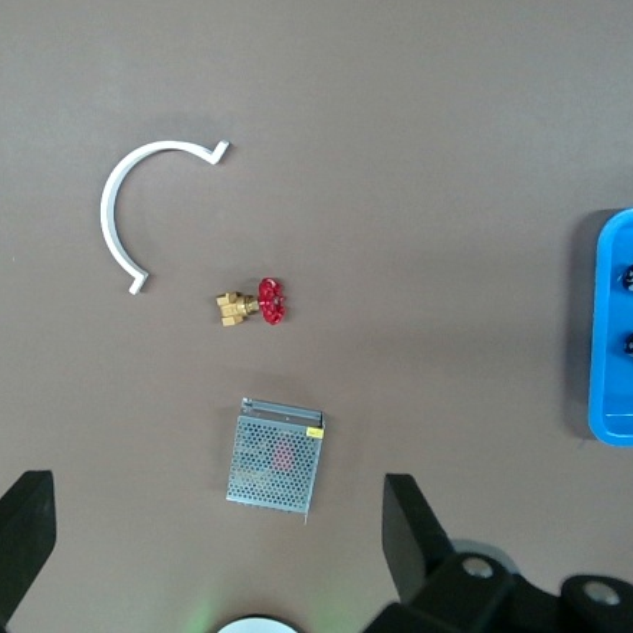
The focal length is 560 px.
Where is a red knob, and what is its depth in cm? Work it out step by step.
Location: (272, 298)
Edge pixels: (271, 278), (271, 324)
Span in pixels = 324 − 278 = 46 px
True span ≈ 5.0 cm
Depth = focal length × true span / span in pixels = 560 × 5.0 / 46 = 60.9 cm
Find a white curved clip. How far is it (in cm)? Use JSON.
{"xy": [148, 150], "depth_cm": 61.4}
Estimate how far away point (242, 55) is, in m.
0.599
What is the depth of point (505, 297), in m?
0.626
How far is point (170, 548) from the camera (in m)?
0.721
